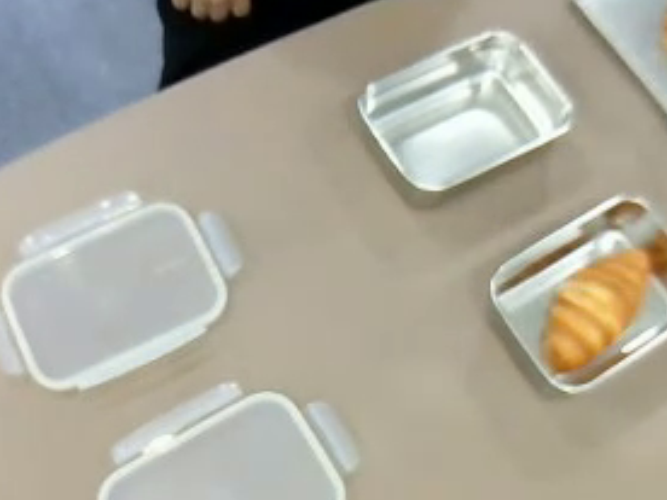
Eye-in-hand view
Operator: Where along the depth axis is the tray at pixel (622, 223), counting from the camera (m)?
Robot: 0.780 metres
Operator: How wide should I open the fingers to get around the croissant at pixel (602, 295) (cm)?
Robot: 6.4 centimetres
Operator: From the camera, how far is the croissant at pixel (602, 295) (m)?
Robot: 0.725 metres
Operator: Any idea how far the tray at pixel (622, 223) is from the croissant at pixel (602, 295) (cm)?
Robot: 10.0 centimetres
